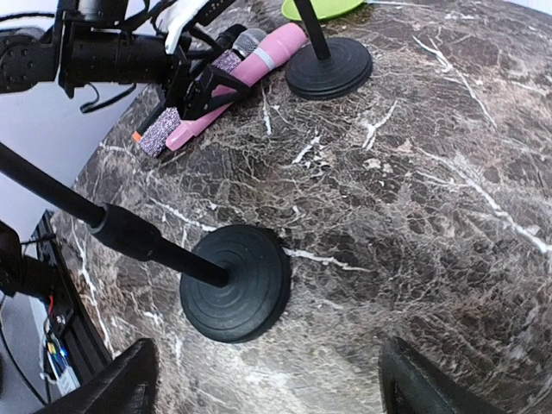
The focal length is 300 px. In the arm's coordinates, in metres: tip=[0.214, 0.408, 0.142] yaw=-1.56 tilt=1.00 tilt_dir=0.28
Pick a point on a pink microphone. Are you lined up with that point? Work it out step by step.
Pink microphone: pixel (285, 42)
Where the gripper would land, going straight down: (336, 354)
Error right in the picture: about -0.012 m
Error up in the picture: about 0.346 m
Picture right, in the arm's axes = (cos(yaw), sin(yaw)) = (cos(-1.56), sin(-1.56)) = (0.011, -1.000)
Picture up, in the arm's axes = (-sin(yaw), cos(yaw)) = (1.000, 0.011)
Move = error right * picture right + error up * picture up = -0.012 * (0.011, -1.000) + 0.346 * (1.000, 0.011) = (0.346, 0.016) m
New position = tip + move = (0.214, 0.408) + (0.346, 0.016) = (0.560, 0.424) m
Length of the move = sqrt(0.346^2 + 0.016^2) = 0.346 m
Lined up (within 0.02 m)? 0.346 >= 0.02, so no
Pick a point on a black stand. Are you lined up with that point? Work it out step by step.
Black stand: pixel (330, 69)
Where the gripper would land, going straight down: (336, 354)
Error right in the picture: about 0.034 m, ignoring height (the point only appears left of the landing spot because of the viewpoint)
Error up in the picture: about 0.283 m
Picture right, in the arm's axes = (cos(yaw), sin(yaw)) = (cos(-1.56), sin(-1.56)) = (0.011, -1.000)
Picture up, in the arm's axes = (-sin(yaw), cos(yaw)) = (1.000, 0.011)
Move = error right * picture right + error up * picture up = 0.034 * (0.011, -1.000) + 0.283 * (1.000, 0.011) = (0.283, -0.031) m
New position = tip + move = (0.214, 0.408) + (0.283, -0.031) = (0.497, 0.377) m
Length of the move = sqrt(0.283^2 + (-0.031)^2) = 0.285 m
Lined up (within 0.02 m)? 0.285 >= 0.02, so no
